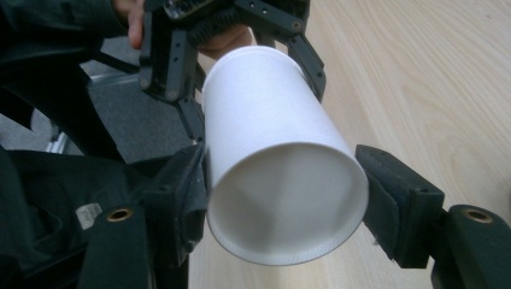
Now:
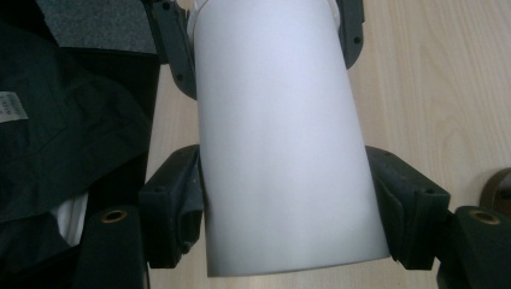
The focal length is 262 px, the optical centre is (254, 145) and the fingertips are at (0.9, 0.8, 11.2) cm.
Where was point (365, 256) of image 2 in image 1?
[304, 227]
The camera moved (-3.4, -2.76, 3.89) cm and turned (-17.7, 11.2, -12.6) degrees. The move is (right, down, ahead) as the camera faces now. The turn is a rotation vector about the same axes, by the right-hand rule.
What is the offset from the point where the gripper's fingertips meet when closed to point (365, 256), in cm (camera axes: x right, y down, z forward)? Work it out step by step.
Same point in image 1: (304, 227)
Lens distortion: small
Without the rotation = (304, 227) rotated by (17.7, -11.2, 12.6) degrees = (242, 146)
Parallax in x = 242 - 365 = -123 px
Pixels from centre = 242 - 254 = -12 px
Depth = (focal length × move right - pixels from centre × move ahead) / parallax = (262 × (-3.4) - (-12) × 3.89) / (-123) = (-890.8 - (-46.68)) / (-123) = -844.12 / (-123) = 6.9 cm
Right of the camera = (x - centre x) × depth / focal length = (365 - 254) × 6.9 / 262 = 2.9 cm
Down from the camera = (y - centre y) × depth / focal length = (256 - 145) × 6.9 / 262 = 2.9 cm
Offset = (right, down, depth) - fingertips = (2.9, 2.9, 6.9) - (0.9, 0.8, 11.2) = (2.0, 2.1, -4.3) cm
Is that point where the fingertips would close? maybe
